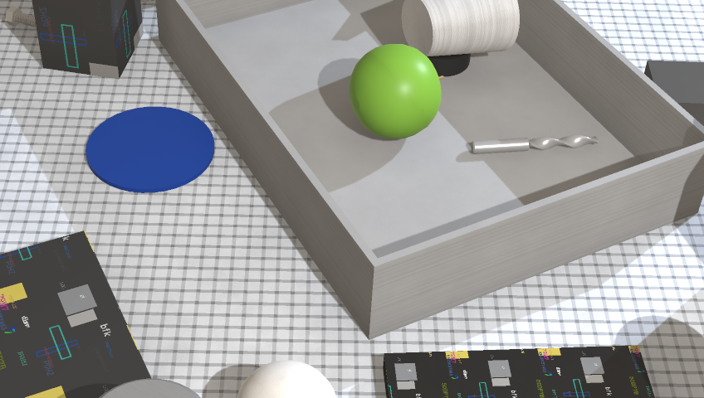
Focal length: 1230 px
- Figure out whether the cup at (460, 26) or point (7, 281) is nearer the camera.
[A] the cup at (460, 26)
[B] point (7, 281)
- [B]
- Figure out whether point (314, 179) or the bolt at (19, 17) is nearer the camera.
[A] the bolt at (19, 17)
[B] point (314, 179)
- [B]
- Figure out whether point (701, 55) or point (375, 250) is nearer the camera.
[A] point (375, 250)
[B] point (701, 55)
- [A]
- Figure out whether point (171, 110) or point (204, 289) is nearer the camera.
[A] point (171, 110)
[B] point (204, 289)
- [B]
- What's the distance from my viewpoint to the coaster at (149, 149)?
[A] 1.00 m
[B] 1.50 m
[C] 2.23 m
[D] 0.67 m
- [A]
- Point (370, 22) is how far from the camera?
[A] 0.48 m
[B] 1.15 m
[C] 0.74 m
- [B]
